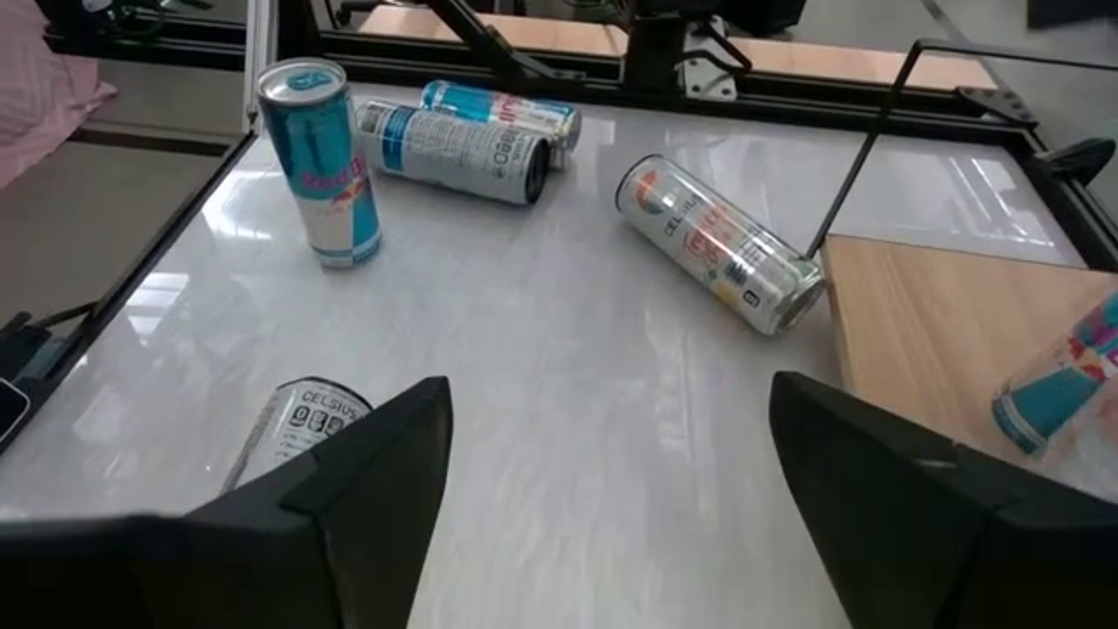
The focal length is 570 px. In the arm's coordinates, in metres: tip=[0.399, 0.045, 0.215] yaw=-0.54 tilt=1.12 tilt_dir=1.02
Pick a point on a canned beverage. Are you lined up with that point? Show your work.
Canned beverage: pixel (301, 86)
Going straight down, the gripper lands: below the picture
Gap right in the picture ≈ -0.160 m
Gap up in the picture ≈ 0.257 m
Picture right, in the arm's axes = (cos(yaw), sin(yaw)) = (cos(-0.54), sin(-0.54)) = (0.858, -0.514)
Picture up, in the arm's axes = (-sin(yaw), cos(yaw)) = (0.514, 0.858)
Move = gap right · picture right + gap up · picture up = -0.160 · (0.858, -0.514) + 0.257 · (0.514, 0.858) = (-0.005, 0.303) m
New position = tip + move = (0.399, 0.045) + (-0.005, 0.303) = (0.394, 0.348) m
Distance to move = √((-0.005)² + 0.303²) = 0.303 m
Lined up (within 0.02 m)? 0.303 ≥ 0.02, so no
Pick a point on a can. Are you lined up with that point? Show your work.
Can: pixel (479, 158)
Going straight down, the gripper lands: below the picture
Gap right in the picture ≈ -0.068 m
Gap up in the picture ≈ 0.322 m
Picture right, in the arm's axes = (cos(yaw), sin(yaw)) = (cos(-0.54), sin(-0.54)) = (0.858, -0.514)
Picture up, in the arm's axes = (-sin(yaw), cos(yaw)) = (0.514, 0.858)
Move = gap right · picture right + gap up · picture up = -0.068 · (0.858, -0.514) + 0.322 · (0.514, 0.858) = (0.107, 0.311) m
New position = tip + move = (0.399, 0.045) + (0.107, 0.311) = (0.506, 0.356) m
Distance to move = √(0.107² + 0.311²) = 0.329 m
Lined up (within 0.02 m)? 0.329 ≥ 0.02, so no
